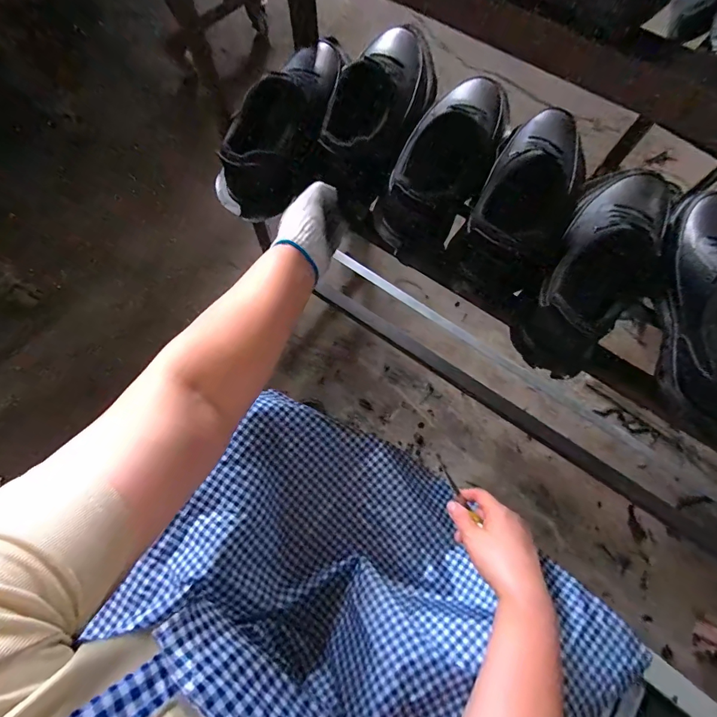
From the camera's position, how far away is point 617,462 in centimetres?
98.9

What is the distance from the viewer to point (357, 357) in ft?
3.546

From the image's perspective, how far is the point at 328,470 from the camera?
1.748 ft

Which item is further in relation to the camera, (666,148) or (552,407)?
(666,148)

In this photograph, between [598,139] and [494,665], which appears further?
[598,139]

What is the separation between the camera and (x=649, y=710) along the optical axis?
0.887m

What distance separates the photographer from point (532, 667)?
365mm

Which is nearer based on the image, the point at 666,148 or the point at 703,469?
the point at 703,469

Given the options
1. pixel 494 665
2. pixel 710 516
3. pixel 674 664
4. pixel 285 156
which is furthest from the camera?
pixel 710 516

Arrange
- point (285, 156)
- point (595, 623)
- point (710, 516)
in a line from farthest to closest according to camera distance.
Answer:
point (710, 516)
point (285, 156)
point (595, 623)

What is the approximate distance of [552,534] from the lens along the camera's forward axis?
3.093 feet

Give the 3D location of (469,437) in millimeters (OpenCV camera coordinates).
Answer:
(278, 199, 1038)

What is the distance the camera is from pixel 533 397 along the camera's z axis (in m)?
1.022

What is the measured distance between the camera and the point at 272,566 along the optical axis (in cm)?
46.7

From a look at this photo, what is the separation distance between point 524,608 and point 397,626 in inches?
5.08

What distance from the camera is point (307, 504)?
1.695ft

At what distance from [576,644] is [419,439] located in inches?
23.18

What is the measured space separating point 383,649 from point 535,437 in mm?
711

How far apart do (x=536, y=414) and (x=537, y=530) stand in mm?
268

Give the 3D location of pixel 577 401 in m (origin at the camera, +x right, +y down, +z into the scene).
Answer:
(0.545, 0.108, 1.034)

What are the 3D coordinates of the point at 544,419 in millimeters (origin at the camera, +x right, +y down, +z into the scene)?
(452, 149, 1006)

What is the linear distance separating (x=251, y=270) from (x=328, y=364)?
625 millimetres

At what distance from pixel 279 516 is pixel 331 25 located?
1.886m
